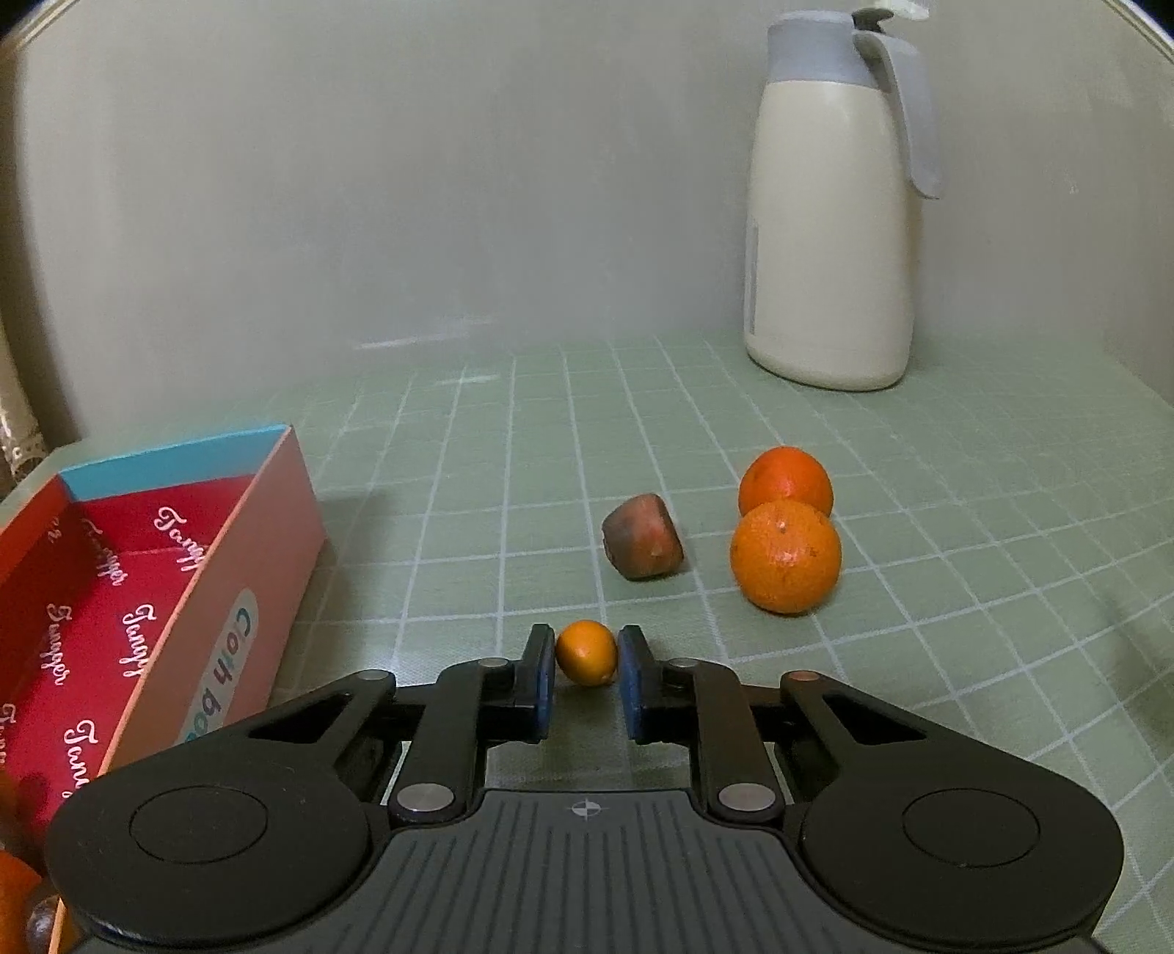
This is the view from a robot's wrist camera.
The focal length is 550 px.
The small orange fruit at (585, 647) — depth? 5.9 in
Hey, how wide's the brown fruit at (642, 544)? 1.0 in
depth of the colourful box 8.3 in
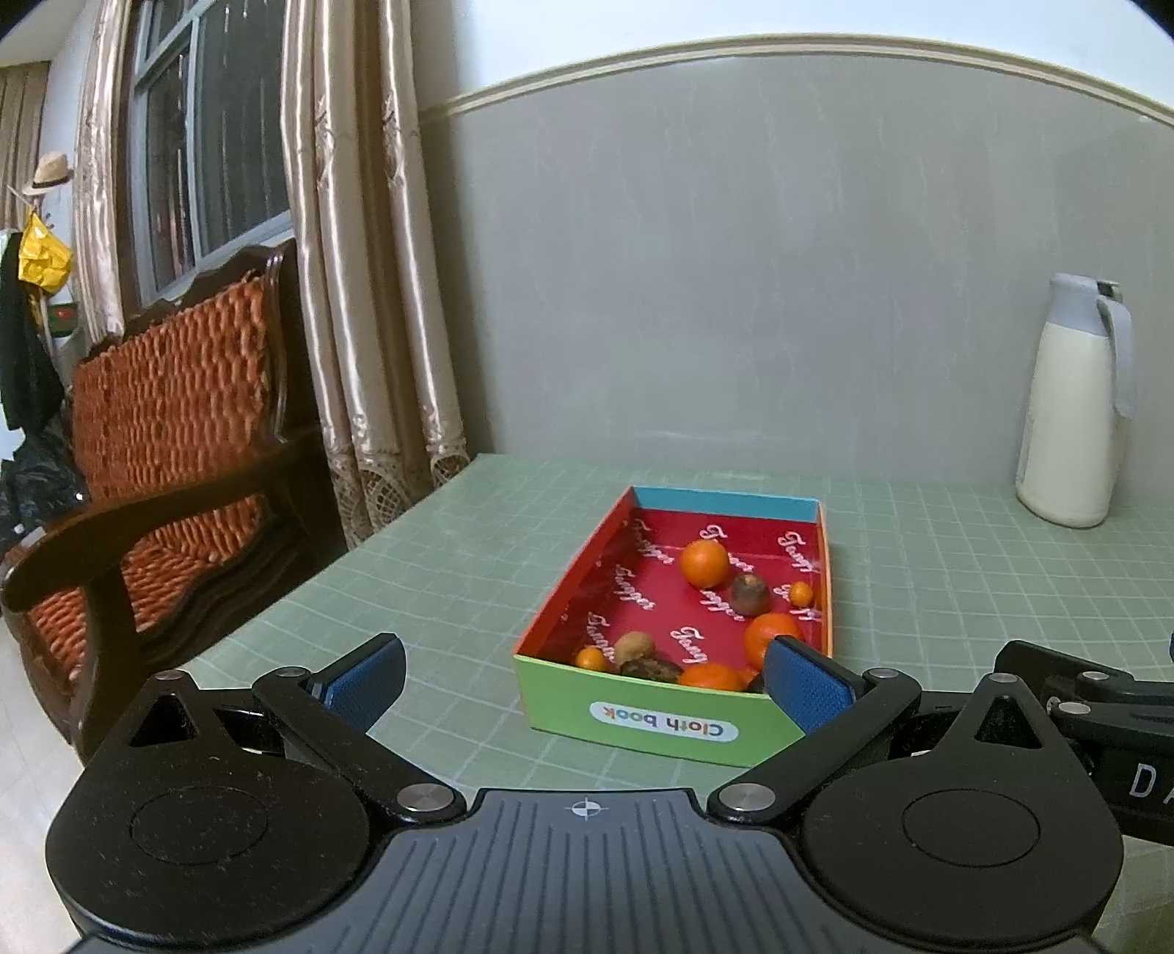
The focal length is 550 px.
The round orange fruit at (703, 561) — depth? 16.2 in
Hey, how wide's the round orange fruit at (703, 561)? 1.5 in
